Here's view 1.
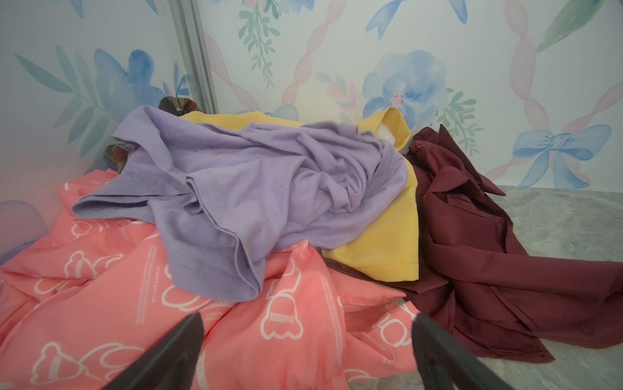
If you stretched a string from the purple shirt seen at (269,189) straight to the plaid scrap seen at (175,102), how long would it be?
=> About 214 mm
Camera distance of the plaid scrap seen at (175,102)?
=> About 317 mm
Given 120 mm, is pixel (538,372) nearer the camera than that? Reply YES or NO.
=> NO
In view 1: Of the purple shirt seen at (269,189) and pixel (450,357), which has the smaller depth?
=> Pixel (450,357)
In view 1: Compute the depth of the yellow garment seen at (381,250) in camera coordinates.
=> About 220 mm
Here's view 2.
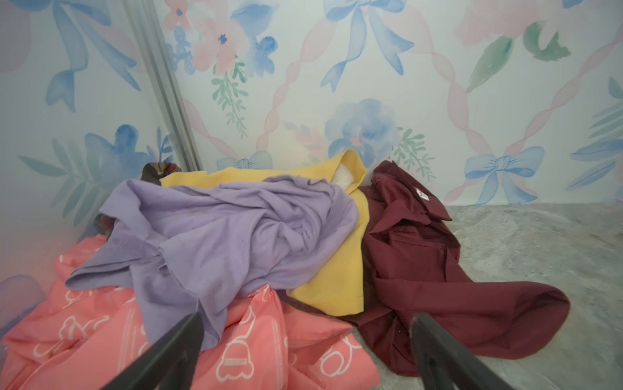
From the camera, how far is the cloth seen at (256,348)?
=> About 193 mm
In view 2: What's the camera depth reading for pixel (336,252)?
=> About 287 mm
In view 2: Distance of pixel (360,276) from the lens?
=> About 255 mm
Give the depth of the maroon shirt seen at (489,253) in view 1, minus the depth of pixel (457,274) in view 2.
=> -87 mm
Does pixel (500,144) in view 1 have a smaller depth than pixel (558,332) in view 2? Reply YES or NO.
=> NO
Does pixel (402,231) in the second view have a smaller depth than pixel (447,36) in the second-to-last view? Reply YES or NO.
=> YES
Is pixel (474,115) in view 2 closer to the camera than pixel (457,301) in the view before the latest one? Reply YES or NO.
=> NO
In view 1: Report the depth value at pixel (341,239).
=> About 237 mm
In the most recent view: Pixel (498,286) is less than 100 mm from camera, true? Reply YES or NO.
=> NO
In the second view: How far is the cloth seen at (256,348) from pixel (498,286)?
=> About 251 mm
